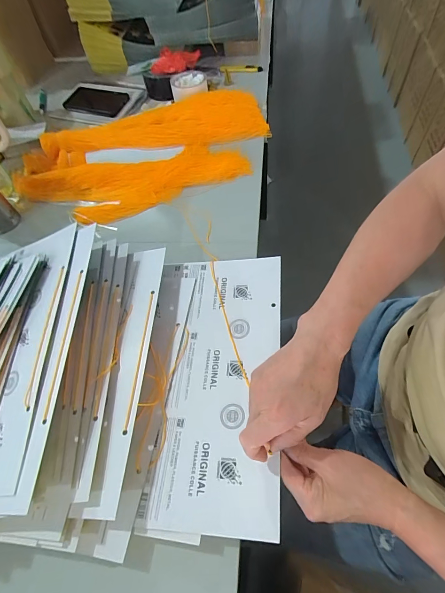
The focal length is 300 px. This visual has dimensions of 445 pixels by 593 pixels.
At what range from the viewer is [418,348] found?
320 mm

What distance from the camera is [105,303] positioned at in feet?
1.38

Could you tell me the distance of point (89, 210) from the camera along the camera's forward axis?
0.58 metres

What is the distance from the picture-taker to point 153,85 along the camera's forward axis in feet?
2.51

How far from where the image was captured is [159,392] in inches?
14.39

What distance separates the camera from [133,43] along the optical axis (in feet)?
2.75

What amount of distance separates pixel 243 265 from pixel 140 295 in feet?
0.50

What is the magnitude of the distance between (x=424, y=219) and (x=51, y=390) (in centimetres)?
42.7

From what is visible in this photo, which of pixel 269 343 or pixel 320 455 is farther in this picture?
pixel 269 343

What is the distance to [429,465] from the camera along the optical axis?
303 millimetres

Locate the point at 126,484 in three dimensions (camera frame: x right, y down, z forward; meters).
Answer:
(-0.101, 0.201, 0.314)

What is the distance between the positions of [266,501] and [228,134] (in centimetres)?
65.8

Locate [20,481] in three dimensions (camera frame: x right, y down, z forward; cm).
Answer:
(-18.5, 17.1, 27.7)

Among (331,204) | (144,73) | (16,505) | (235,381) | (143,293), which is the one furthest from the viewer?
(331,204)

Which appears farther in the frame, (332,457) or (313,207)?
(313,207)

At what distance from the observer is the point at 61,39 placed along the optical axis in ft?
3.03

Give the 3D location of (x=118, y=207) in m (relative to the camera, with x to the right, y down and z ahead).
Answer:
(-0.190, -0.162, 0.577)

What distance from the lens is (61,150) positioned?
0.64 m

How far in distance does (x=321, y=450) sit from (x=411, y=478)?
0.15 m

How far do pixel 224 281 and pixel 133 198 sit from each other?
0.28m

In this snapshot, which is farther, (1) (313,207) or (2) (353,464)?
(1) (313,207)

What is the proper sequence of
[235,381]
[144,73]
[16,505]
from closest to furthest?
[16,505], [235,381], [144,73]

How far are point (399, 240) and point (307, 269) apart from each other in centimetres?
77.9
